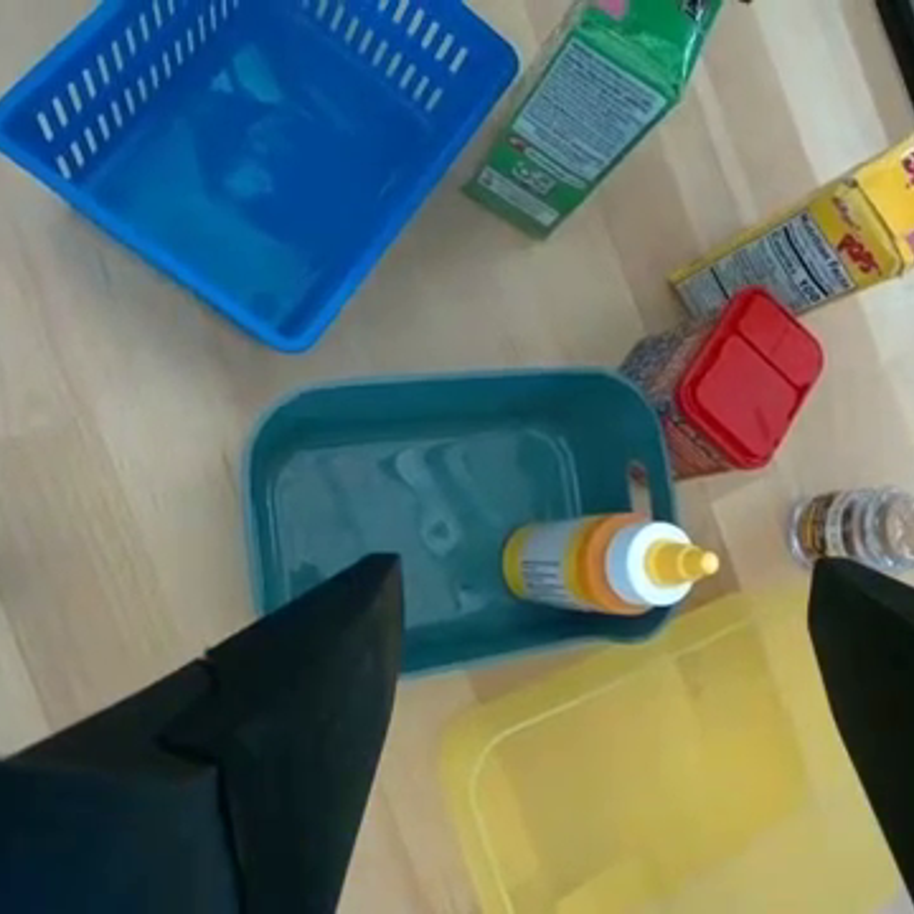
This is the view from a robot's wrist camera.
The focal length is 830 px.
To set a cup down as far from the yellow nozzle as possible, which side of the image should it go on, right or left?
Left.
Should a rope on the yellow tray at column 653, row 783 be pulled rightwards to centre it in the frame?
No.
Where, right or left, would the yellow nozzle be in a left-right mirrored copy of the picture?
Left.
